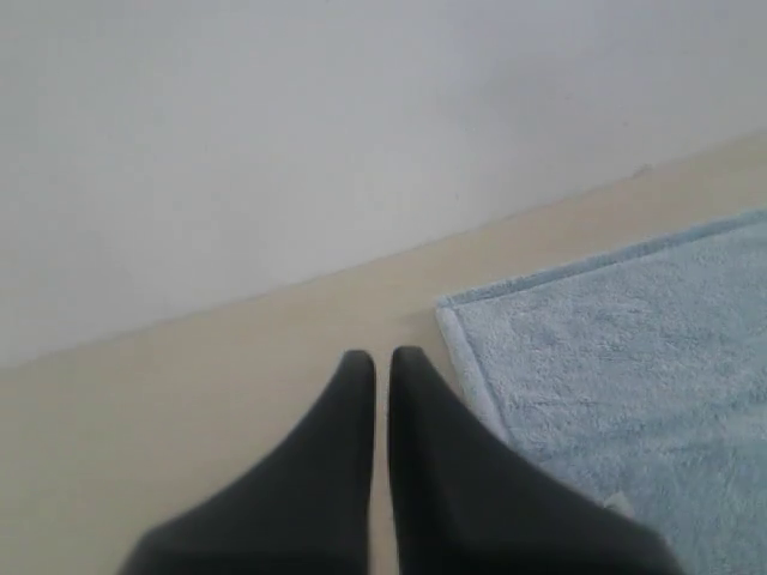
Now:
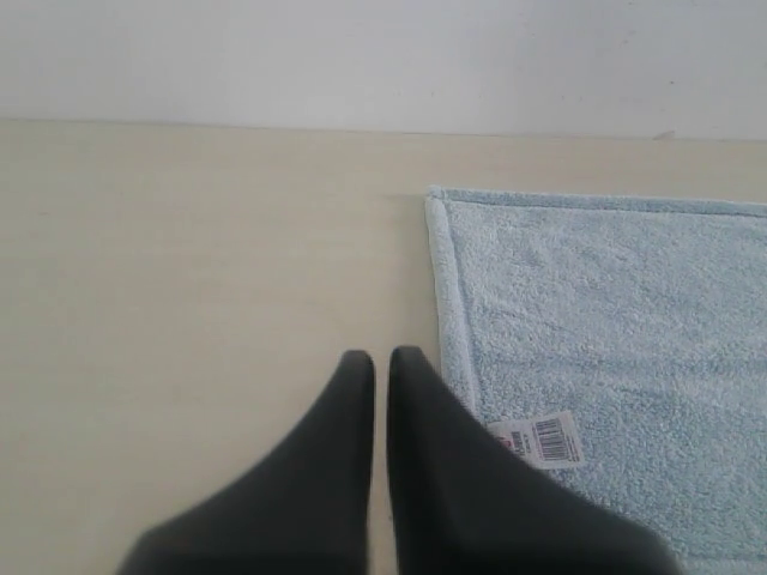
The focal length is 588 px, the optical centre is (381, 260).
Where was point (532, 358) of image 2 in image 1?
[575, 444]
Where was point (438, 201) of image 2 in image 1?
[446, 310]
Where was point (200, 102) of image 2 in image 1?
[215, 287]
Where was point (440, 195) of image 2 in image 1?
[447, 303]
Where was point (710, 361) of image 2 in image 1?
[748, 392]
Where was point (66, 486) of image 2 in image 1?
out of view
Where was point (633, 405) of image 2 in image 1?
[686, 464]
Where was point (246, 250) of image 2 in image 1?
[284, 418]
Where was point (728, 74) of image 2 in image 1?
[676, 102]
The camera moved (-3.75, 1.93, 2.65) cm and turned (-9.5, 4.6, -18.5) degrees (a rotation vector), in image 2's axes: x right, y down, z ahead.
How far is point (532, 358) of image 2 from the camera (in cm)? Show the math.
Same point in image 1: (575, 444)
Lens distortion: small
Without the rotation = (575, 444) rotated by (9.5, -4.6, 18.5) degrees = (469, 381)
Disparity in x = 469 - 532 = -63 px
Pixels from centre = 469 - 381 = 88 px
Depth = (focal length × move right - pixels from centre × move ahead) / disparity = (588 × (-3.75) - 88 × 2.65) / (-63) = (-2205 - 233.2) / (-63) = -2438.2 / (-63) = 38.7 cm
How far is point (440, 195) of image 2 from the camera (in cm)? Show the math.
Same point in image 1: (447, 303)
Lens distortion: small
Without the rotation = (447, 303) rotated by (9.5, -4.6, 18.5) degrees = (399, 218)
Disparity in x = 399 - 440 = -41 px
Pixels from centre = 399 - 381 = 18 px
Depth = (focal length × move right - pixels from centre × move ahead) / disparity = (588 × (-3.75) - 18 × 2.65) / (-41) = (-2205 - 47.7) / (-41) = -2252.7 / (-41) = 54.9 cm
